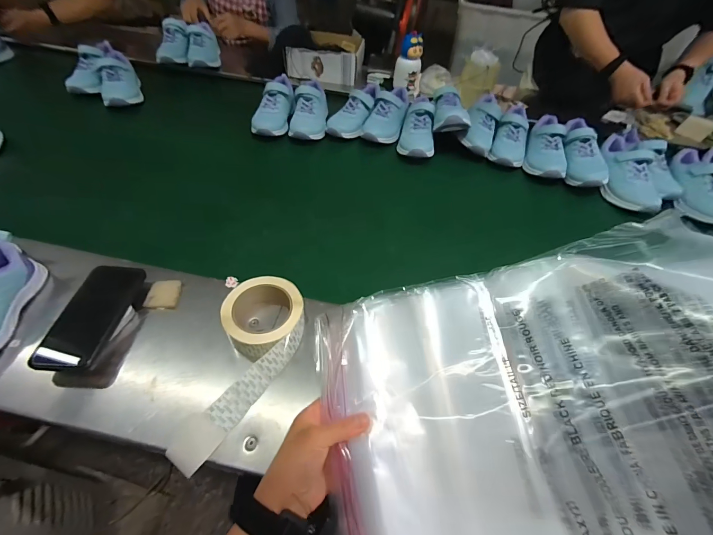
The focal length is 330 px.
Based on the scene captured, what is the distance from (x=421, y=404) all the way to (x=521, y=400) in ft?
0.30

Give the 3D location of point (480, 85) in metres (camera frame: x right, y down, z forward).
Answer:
(0.367, -0.541, 0.972)

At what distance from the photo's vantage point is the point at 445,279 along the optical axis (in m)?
0.36

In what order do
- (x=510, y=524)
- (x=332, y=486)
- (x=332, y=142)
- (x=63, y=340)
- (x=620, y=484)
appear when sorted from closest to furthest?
1. (x=620, y=484)
2. (x=510, y=524)
3. (x=332, y=486)
4. (x=63, y=340)
5. (x=332, y=142)

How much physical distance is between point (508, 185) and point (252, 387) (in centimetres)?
76.8

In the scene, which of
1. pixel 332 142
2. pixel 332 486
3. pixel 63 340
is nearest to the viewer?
pixel 332 486

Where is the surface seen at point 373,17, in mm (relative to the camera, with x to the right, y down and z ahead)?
(61, -915, 1195)

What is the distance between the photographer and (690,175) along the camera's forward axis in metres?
0.78

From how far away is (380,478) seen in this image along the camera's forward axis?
0.31 meters

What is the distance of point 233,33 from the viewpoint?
1.14m

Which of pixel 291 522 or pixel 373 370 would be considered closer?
pixel 291 522

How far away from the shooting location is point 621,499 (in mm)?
244

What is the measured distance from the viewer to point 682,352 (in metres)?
0.24

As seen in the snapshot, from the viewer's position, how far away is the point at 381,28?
3.953 feet

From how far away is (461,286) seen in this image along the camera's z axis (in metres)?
0.35

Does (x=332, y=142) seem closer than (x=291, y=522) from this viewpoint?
No

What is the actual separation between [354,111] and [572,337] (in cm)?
78.3

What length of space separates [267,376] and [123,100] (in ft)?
2.91

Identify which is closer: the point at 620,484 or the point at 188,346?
the point at 620,484

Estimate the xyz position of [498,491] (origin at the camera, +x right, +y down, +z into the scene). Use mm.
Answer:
(124, 196, 286)

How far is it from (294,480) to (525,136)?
3.019 feet

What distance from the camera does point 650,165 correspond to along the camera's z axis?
30.27 inches

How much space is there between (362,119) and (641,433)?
84.0 centimetres
